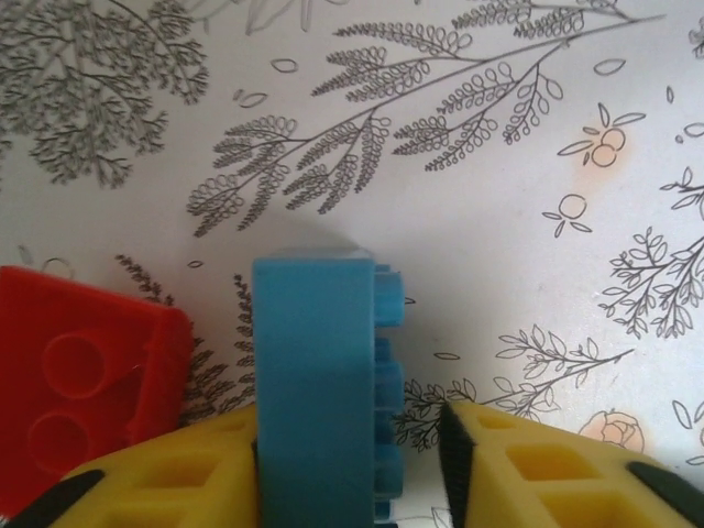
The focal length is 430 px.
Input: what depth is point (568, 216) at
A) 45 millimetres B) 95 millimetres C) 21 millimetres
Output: B
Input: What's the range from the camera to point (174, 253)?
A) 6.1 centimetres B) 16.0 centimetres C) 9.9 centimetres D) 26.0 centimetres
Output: C
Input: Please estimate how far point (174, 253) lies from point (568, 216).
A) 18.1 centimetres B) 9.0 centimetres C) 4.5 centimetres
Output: B
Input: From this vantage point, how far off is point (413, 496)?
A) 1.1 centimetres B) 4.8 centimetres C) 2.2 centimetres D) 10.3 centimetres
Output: D
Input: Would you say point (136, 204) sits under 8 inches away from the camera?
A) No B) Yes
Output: B
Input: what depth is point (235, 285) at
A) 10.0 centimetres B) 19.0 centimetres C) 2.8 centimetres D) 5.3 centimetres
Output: A
